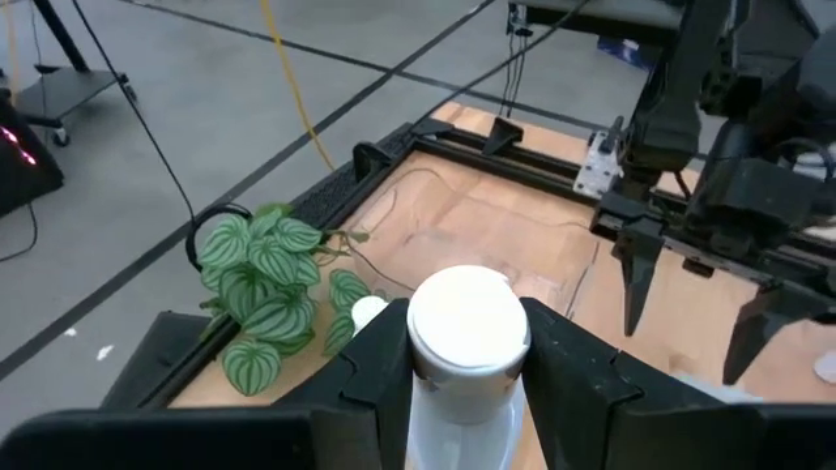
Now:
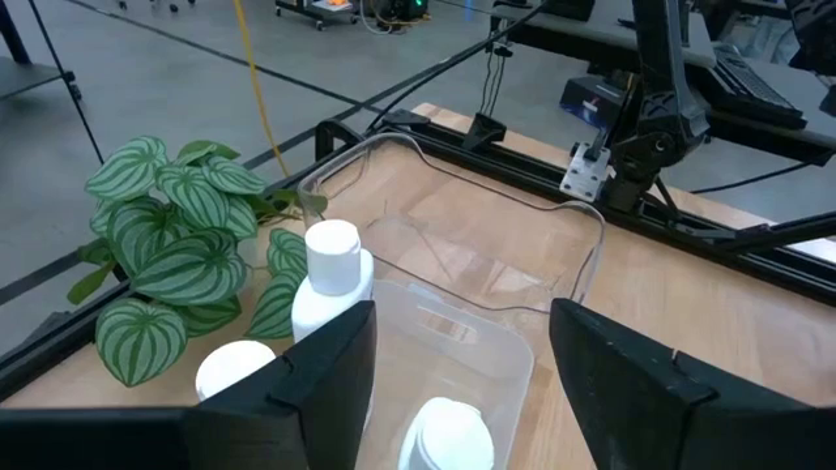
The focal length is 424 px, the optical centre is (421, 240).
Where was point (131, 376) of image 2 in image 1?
[248, 390]
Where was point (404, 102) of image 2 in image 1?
[434, 63]
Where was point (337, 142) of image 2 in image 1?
[373, 163]
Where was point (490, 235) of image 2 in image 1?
[509, 240]
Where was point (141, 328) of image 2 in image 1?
[251, 358]
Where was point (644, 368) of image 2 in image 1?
on the gripper
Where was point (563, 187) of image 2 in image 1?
[576, 186]
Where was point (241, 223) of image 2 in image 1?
[307, 273]
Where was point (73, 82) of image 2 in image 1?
[127, 84]
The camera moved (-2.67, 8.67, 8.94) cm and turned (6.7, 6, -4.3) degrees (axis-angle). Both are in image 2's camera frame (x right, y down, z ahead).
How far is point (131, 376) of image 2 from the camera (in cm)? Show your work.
In image 1: (248, 390)
Lens distortion: small
Corrected for the turn = (248, 390) rotated by (-6.7, -6, 4.3) degrees = (169, 442)
Parallax in y = 442 - 376 = 66 px
Pixels from centre = 442 - 240 = 202 px
Depth = (focal length · move down - pixels from centre · move ahead) / parallax = (424 · 8.67 - 202 · 8.94) / 66 = (3676.08 - 1805.88) / 66 = 1870.2 / 66 = 28.3 cm
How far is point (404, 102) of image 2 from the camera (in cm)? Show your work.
In image 1: (434, 63)
Lens distortion: small
Corrected for the turn = (434, 63) rotated by (-6.7, -6, 4.3) degrees = (401, 118)
Parallax in y = 118 - 102 = 16 px
Pixels from centre = 118 - 240 = -122 px
Depth = (focal length · move down - pixels from centre · move ahead) / parallax = (424 · 8.67 - (-122) · 8.94) / 16 = (3676.08 - (-1090.68)) / 16 = 4766.76 / 16 = 297.9 cm
